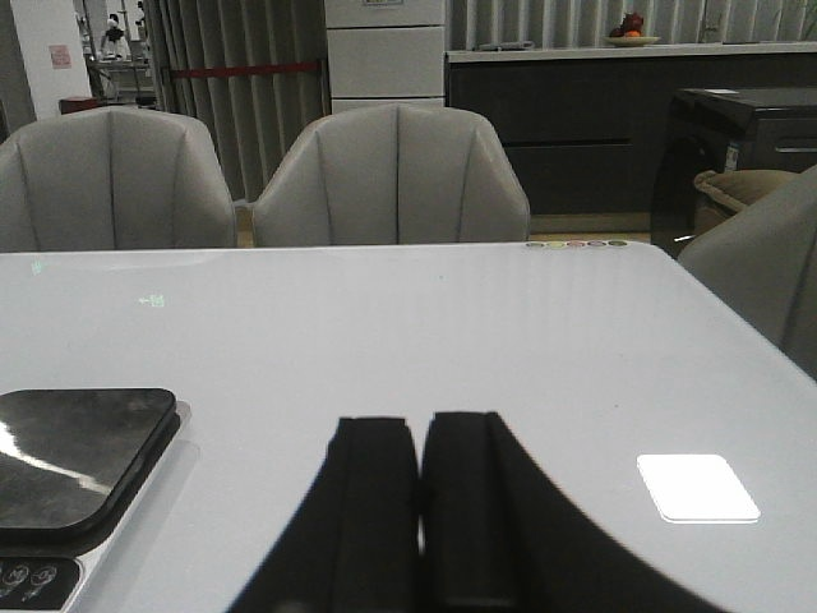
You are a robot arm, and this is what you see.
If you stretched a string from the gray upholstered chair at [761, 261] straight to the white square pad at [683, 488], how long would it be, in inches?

approximately 17 in

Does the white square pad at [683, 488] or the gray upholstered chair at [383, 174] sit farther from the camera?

the gray upholstered chair

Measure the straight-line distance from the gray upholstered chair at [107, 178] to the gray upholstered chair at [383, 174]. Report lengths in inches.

approximately 20 in

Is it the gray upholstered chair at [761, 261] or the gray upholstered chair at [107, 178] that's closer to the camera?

the gray upholstered chair at [761, 261]

